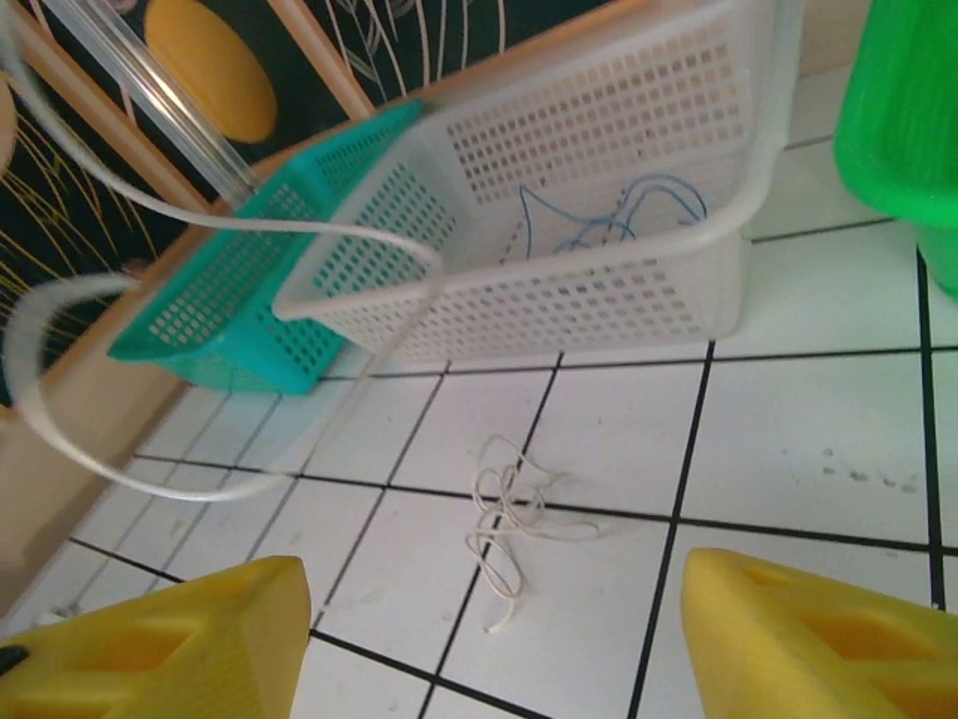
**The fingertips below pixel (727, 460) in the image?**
Yes

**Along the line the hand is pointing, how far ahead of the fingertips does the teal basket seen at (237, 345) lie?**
0.348 m

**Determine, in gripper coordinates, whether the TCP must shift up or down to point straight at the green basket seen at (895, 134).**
Up

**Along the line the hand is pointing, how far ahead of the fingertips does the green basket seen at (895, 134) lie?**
0.216 m

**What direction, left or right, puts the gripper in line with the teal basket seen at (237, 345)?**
Left

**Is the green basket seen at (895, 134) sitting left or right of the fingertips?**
Right

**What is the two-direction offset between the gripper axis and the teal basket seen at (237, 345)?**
Left 0.191 m and down 0.117 m

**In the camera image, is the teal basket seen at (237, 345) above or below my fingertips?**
Above

